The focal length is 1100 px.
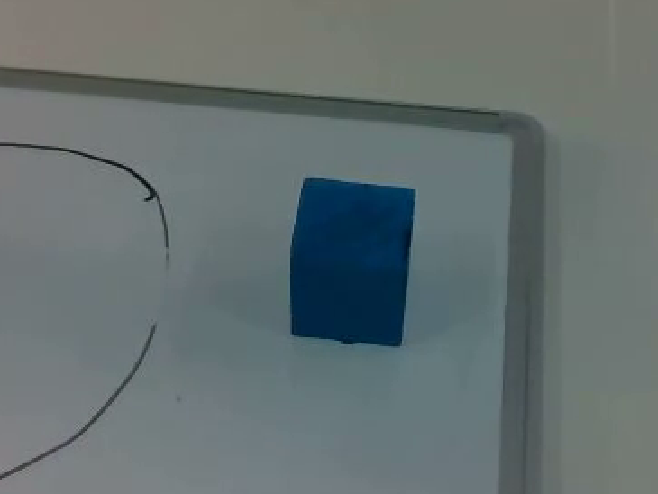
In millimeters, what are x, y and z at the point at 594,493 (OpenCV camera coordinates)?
(105, 98, 426)

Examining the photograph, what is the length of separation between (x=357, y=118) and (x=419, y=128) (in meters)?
0.033

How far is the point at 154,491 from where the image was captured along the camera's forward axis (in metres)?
0.426

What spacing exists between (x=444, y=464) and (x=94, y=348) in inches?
6.27

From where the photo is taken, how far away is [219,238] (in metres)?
0.525

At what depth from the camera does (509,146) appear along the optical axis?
57.2cm

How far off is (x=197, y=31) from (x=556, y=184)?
0.758 ft

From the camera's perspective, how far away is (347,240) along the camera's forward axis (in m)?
0.450

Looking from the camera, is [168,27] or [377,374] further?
[168,27]

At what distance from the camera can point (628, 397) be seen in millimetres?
459

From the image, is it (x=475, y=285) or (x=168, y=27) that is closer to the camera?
(x=475, y=285)

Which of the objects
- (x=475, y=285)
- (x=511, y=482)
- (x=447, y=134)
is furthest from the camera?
(x=447, y=134)

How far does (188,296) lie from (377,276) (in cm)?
10.0

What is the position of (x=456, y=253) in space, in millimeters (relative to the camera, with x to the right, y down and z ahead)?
(60, 3, 517)

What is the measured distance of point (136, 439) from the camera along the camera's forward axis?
444 mm

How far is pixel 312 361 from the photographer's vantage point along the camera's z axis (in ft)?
1.546

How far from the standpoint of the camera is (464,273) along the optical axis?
0.508 meters

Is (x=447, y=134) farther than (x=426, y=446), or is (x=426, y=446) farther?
(x=447, y=134)

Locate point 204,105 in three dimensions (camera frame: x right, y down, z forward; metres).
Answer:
(-0.066, -0.075, 0.596)

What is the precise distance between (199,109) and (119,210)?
0.275ft

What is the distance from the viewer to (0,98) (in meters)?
0.601

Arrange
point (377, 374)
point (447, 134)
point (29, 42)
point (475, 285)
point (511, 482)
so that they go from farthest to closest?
point (29, 42)
point (447, 134)
point (475, 285)
point (377, 374)
point (511, 482)

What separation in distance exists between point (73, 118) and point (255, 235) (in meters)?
0.131
